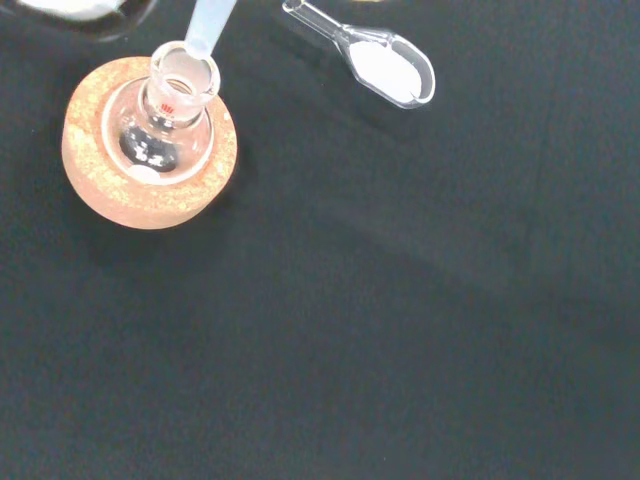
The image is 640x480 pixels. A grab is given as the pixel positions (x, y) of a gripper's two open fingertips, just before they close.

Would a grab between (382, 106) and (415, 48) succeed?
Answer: Yes

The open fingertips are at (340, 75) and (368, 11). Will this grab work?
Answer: No

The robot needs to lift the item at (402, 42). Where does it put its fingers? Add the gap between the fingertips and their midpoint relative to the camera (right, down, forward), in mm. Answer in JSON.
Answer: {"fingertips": [[363, 106], [416, 37]], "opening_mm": 71, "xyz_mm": [43, -108, 389]}

